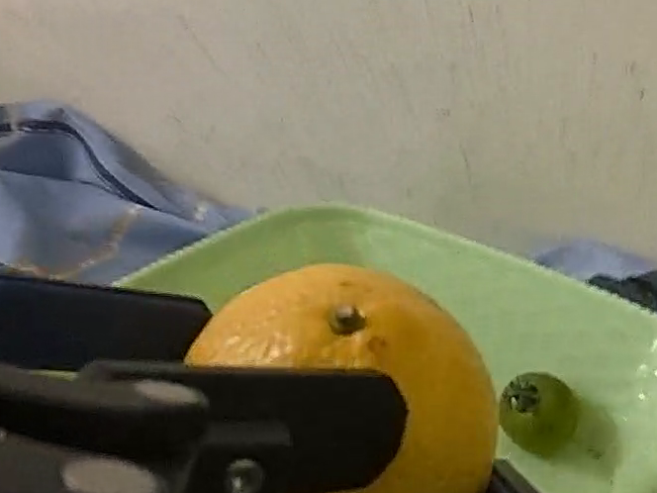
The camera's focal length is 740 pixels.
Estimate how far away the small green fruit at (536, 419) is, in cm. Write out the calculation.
Actual size ≈ 2.6 cm
Edge pixels: (525, 450), (553, 375)
Size in pixels = √((553 - 525)² + (450 - 375)²) = 80 px
Distance from the camera = focal length × actual size / size in pixels = 740 × 2.6 / 80 = 24.1 cm
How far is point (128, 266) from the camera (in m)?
0.330
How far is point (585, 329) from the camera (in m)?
0.244
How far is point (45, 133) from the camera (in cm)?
38.5
